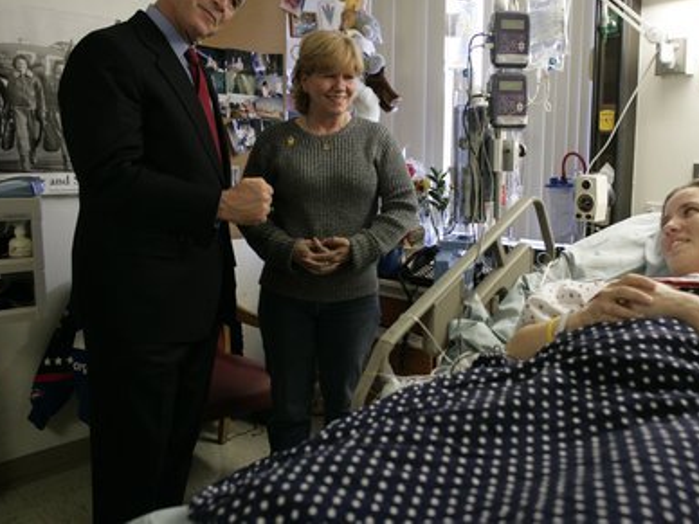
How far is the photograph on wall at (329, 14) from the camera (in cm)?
291.8
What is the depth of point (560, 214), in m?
2.363
